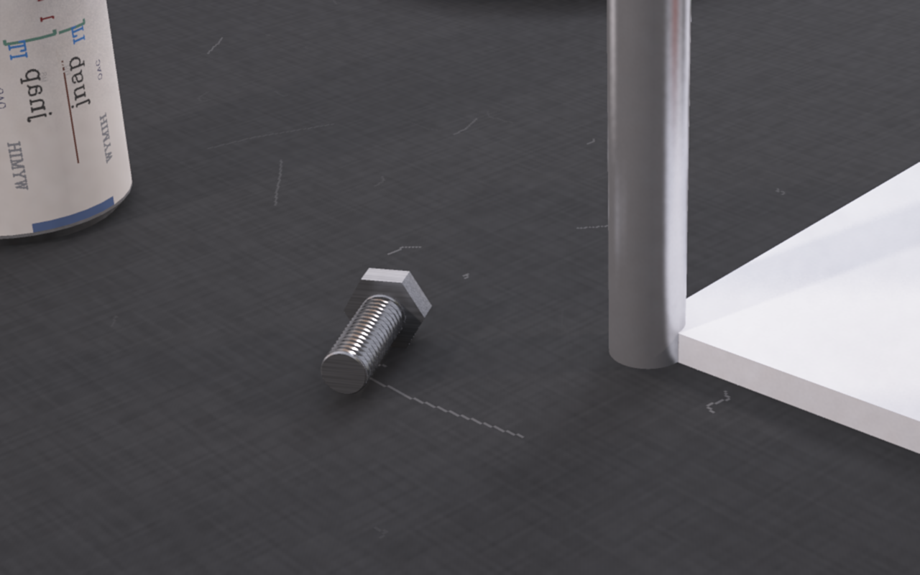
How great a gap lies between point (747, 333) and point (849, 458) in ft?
0.16

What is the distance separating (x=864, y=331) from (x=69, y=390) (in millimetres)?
196

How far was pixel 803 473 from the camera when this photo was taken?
36.4cm

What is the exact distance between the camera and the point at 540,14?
675 mm

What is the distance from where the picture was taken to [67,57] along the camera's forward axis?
0.47 meters

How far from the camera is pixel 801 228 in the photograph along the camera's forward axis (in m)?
0.48

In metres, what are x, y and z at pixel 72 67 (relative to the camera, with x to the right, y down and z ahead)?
(-0.111, -0.063, 0.477)

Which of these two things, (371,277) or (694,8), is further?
(694,8)

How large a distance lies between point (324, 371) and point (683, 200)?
94 millimetres

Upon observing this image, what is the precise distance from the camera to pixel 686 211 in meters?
0.40

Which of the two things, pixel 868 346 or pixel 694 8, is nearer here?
pixel 868 346

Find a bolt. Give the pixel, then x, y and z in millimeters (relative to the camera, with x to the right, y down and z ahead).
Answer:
(374, 327), at (-21, 10, 405)

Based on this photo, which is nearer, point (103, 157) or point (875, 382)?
point (875, 382)

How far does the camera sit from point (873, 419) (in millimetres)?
374

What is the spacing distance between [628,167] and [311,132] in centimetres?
20.2

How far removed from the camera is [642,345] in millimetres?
406

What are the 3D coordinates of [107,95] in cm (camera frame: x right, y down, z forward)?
(-10.5, -5.7, 49.4)

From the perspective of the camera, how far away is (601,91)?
589mm
